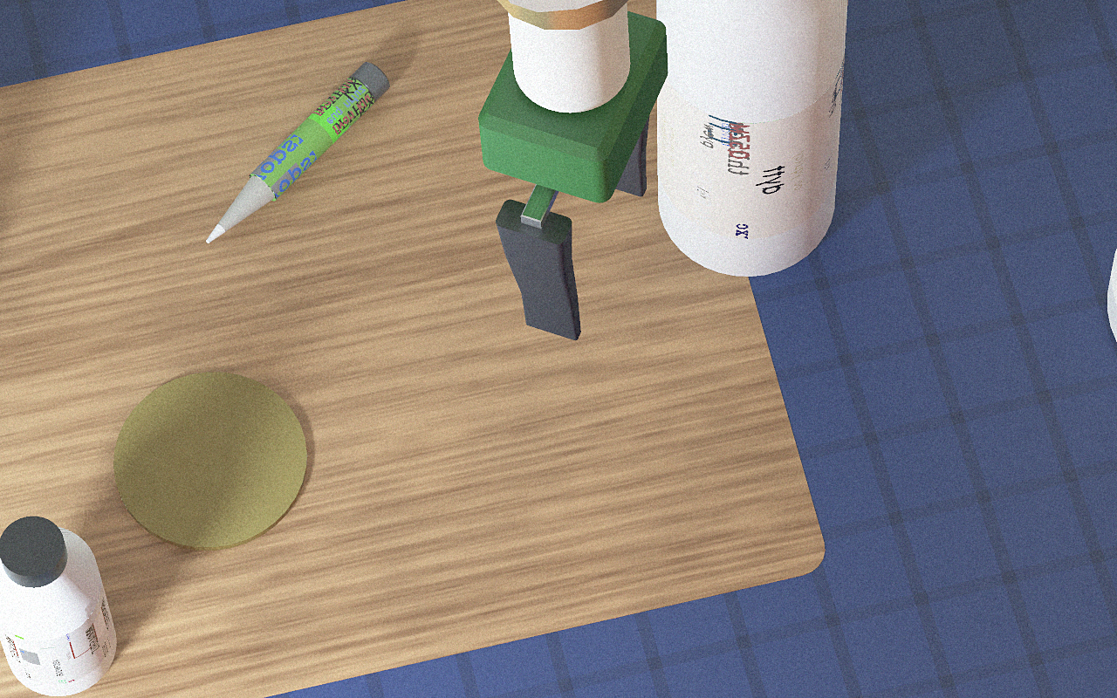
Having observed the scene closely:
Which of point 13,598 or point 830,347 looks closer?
point 13,598

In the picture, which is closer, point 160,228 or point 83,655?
point 83,655

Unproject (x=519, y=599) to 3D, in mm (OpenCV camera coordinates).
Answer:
(-19, 120, 2232)

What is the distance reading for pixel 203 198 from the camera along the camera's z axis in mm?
2333

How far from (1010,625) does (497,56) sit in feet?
1.307

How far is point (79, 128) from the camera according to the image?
2352mm

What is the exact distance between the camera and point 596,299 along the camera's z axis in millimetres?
2303

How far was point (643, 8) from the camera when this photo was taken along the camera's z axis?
2376 mm

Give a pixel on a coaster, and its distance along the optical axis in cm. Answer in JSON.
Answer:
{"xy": [210, 461], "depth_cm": 226.4}

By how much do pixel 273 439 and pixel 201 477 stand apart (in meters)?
0.040

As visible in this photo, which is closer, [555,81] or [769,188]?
[555,81]

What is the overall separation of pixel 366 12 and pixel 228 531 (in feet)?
0.972

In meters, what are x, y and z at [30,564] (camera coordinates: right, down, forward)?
(-0.239, 0.098, 2.120)

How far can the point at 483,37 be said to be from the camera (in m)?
2.371

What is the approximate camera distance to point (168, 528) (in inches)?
88.53

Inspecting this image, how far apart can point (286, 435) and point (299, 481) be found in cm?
2.5

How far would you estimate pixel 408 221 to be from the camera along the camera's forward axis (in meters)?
2.325

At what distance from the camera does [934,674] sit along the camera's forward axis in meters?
2.211
